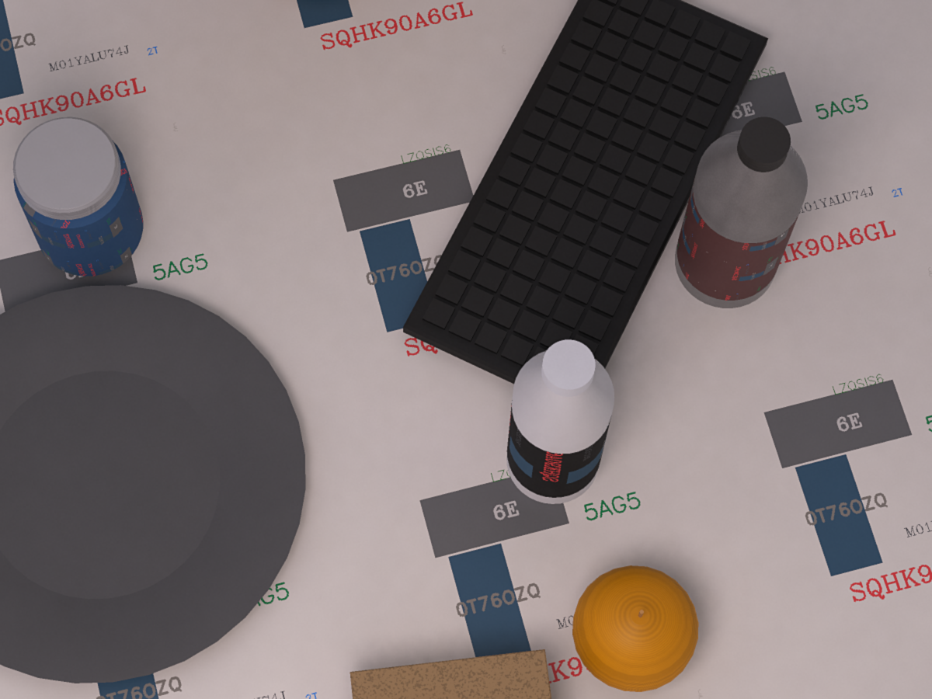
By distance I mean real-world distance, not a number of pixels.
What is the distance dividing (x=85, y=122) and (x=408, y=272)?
0.775ft

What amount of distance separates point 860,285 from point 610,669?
327mm

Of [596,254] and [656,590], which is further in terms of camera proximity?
[596,254]

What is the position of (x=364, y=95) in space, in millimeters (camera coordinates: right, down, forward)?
(-70, -174, 1510)

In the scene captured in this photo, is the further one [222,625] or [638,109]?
[638,109]

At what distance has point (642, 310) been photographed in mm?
1460

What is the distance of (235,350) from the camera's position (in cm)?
143.2

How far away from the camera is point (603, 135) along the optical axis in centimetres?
148.3

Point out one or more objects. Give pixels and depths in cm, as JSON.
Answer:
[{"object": "jar", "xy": [78, 196], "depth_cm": 136.5}, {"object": "bottle", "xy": [740, 214], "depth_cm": 132.9}]

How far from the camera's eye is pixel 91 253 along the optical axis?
1.422 m

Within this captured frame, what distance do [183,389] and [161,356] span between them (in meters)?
0.026

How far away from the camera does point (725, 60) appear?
150.3 cm

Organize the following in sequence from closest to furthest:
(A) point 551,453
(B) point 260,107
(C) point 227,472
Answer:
(A) point 551,453 < (C) point 227,472 < (B) point 260,107

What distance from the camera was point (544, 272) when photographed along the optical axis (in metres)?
1.450

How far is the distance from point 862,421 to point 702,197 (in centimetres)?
20.3

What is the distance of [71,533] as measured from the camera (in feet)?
4.594

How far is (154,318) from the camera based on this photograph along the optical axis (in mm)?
1440

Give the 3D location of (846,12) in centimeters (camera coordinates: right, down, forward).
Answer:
(26.5, -23.5, 153.6)
